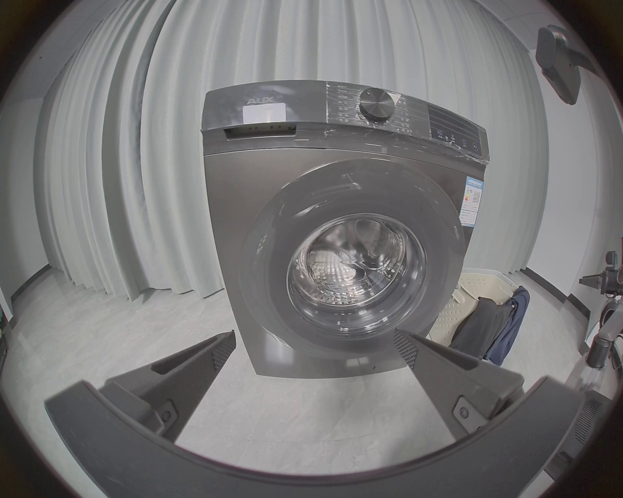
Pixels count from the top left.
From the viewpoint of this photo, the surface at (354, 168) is 22.3 centimeters away.
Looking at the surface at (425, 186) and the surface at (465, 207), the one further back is the surface at (465, 207).
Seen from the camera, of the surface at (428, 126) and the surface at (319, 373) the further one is the surface at (319, 373).
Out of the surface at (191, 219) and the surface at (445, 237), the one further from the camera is the surface at (191, 219).
